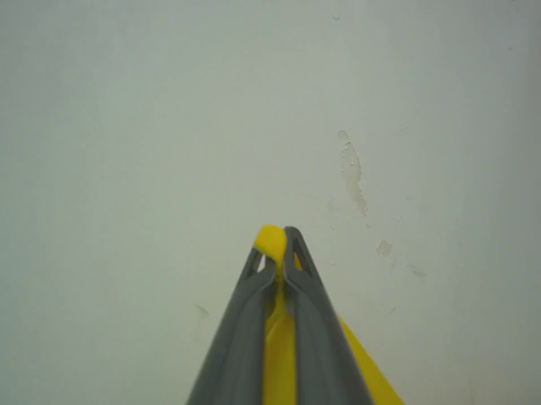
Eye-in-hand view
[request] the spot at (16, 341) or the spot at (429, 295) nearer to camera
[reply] The spot at (16, 341) is nearer the lens.
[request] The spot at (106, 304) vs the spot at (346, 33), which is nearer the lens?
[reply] Looks like the spot at (106, 304).
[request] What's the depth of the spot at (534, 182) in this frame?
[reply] Looks like 33.6 centimeters.
